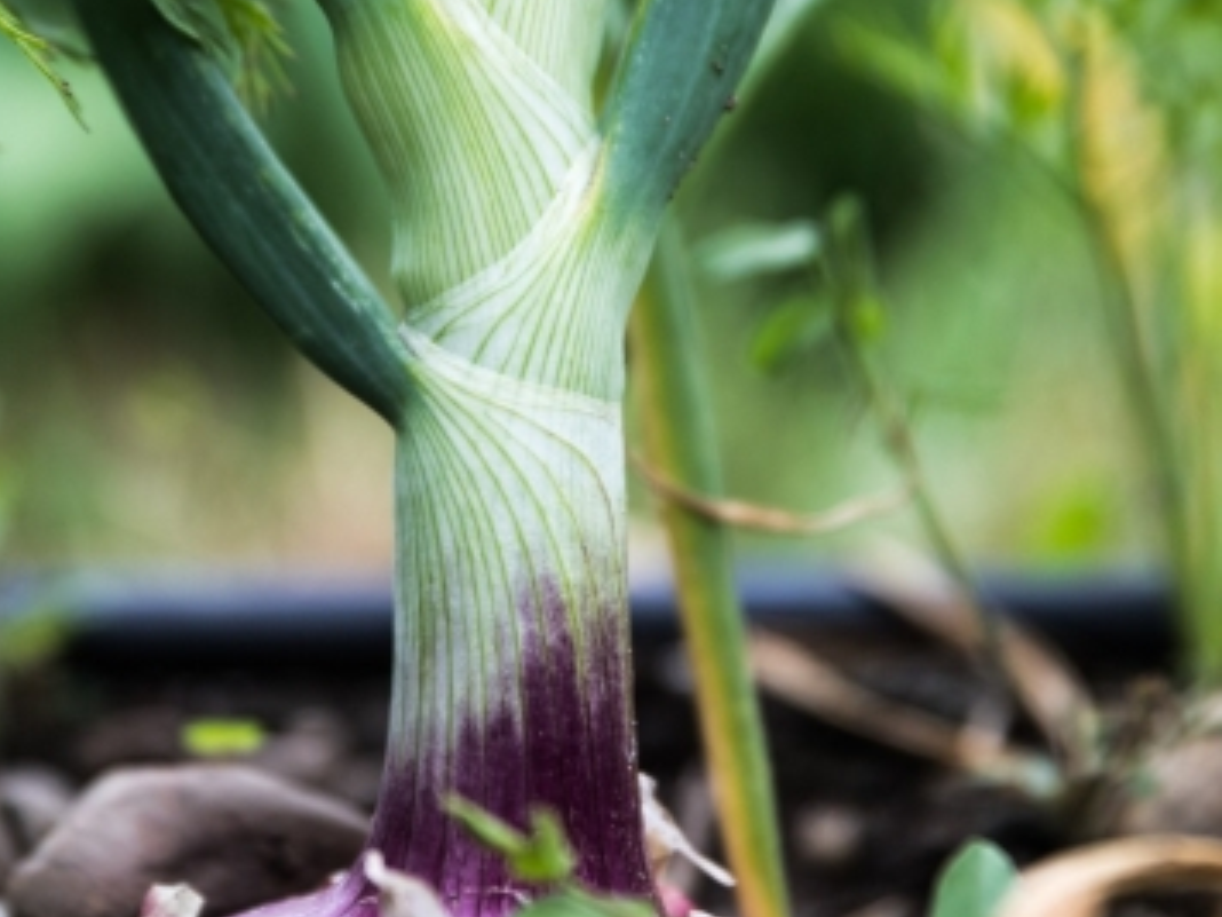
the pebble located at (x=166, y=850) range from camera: 36.9 centimeters
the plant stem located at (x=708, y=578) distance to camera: 38.6 centimeters
